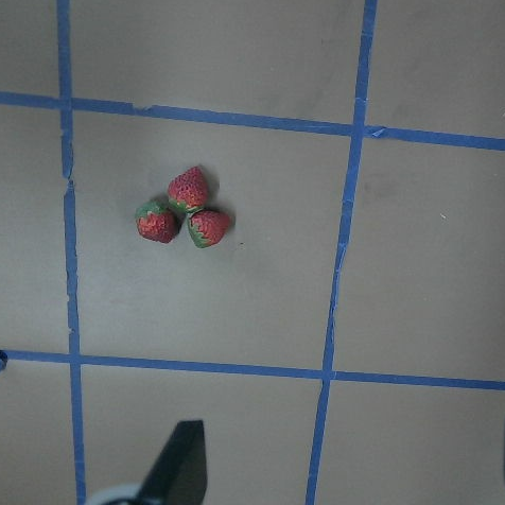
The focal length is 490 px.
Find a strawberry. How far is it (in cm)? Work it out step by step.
Position in the image: (156, 221)
Edges: (139, 207), (171, 238)
Size in the image = sqrt((171 - 139)**2 + (238 - 207)**2) = 45 px
Physical size ~ 3.7 cm
Depth = focal length * physical size / size in the image = 490 * 3.7 / 45 = 40.3 cm
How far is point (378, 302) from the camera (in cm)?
47.1
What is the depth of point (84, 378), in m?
0.480
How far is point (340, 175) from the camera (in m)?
0.435
